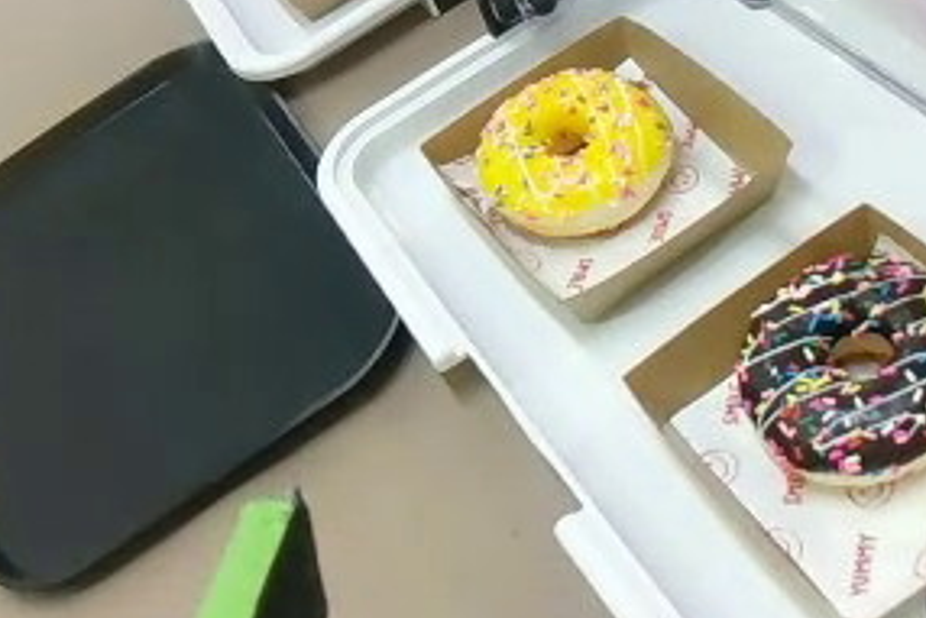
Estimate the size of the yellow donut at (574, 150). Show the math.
True size: about 9.1 cm
Opposite edges: (496, 207), (655, 102)
Size in pixels = sqrt((655 - 496)^2 + (207 - 102)^2) = 191 px
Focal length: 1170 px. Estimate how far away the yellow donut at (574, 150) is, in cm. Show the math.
Distance = focal length * true size / size in pixels = 1170 * 9.1 / 191 = 55.7 cm
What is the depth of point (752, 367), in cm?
43.5
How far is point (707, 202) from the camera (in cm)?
54.0
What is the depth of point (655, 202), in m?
0.549
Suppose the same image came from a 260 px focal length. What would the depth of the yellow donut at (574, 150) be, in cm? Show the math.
Distance = focal length * true size / size in pixels = 260 * 9.1 / 191 = 12.4 cm
